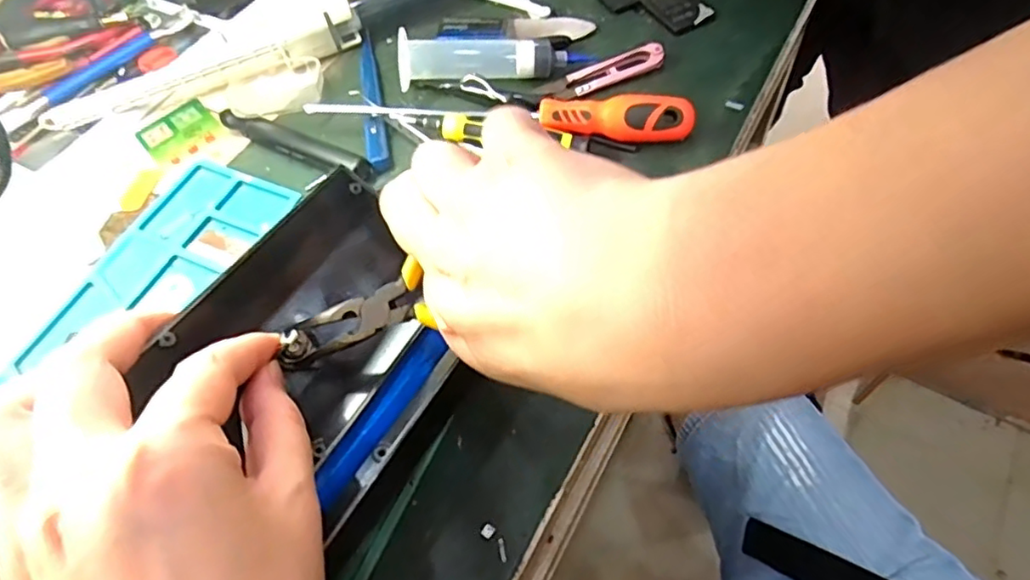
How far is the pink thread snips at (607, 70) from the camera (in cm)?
42.9
